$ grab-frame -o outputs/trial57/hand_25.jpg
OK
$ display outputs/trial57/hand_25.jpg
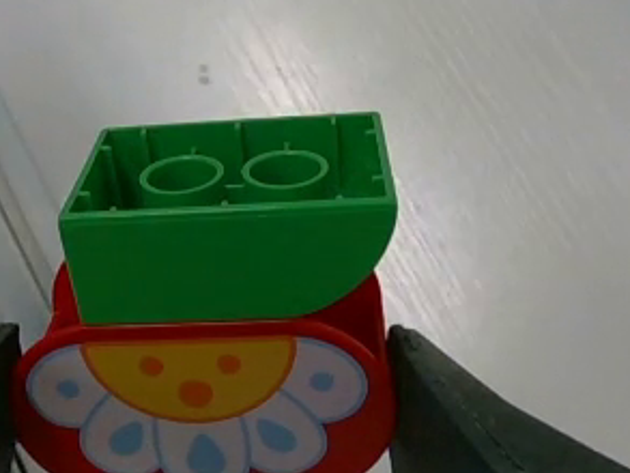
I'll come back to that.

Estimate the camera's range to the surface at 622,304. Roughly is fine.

0.31 m

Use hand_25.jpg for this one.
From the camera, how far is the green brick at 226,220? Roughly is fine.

0.11 m

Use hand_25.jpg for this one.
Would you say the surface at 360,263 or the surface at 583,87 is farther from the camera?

the surface at 583,87

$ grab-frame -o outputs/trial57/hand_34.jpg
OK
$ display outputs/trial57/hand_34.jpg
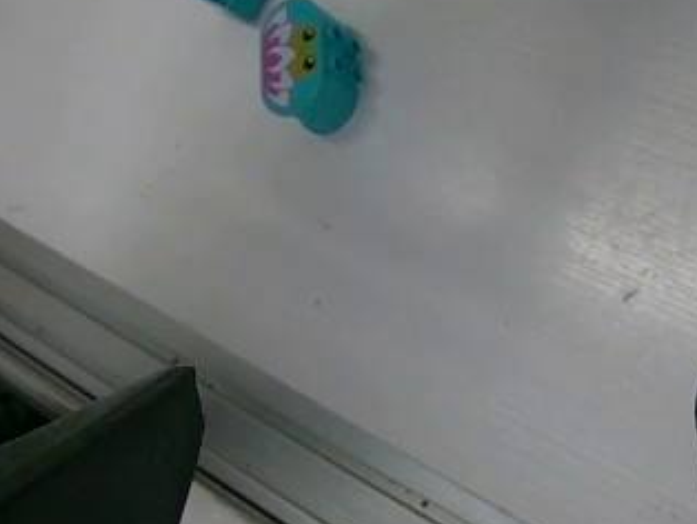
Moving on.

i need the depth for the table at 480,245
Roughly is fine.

0.40 m

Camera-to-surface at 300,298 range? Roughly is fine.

0.45 m

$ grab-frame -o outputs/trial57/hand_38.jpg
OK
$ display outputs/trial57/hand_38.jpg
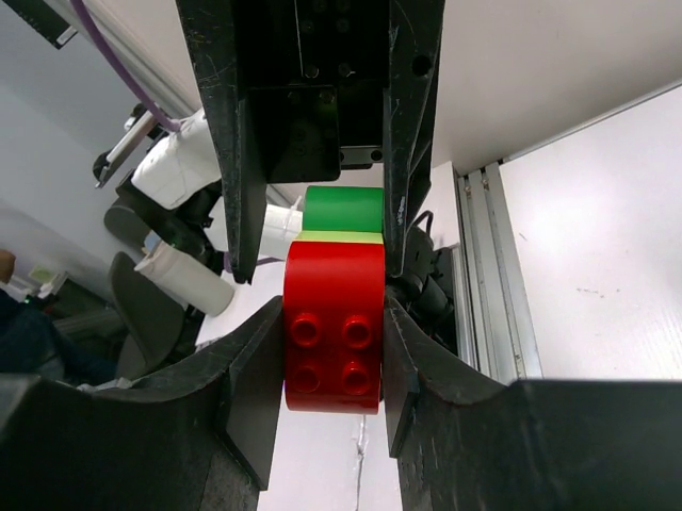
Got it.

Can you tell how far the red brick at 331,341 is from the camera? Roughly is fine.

0.13 m

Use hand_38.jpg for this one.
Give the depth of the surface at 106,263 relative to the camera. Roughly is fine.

2.51 m

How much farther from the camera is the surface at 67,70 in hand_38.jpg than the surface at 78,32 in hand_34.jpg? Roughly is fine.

1.61 m

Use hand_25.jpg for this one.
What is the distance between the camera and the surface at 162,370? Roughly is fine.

0.13 m

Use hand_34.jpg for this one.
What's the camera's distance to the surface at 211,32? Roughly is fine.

0.52 m

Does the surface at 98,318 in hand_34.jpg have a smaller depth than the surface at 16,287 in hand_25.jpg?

no

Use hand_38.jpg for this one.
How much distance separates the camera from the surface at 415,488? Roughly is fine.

0.08 m

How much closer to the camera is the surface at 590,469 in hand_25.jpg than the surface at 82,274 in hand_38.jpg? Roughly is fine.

2.46 m

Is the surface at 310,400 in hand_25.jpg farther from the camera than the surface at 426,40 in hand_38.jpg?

no

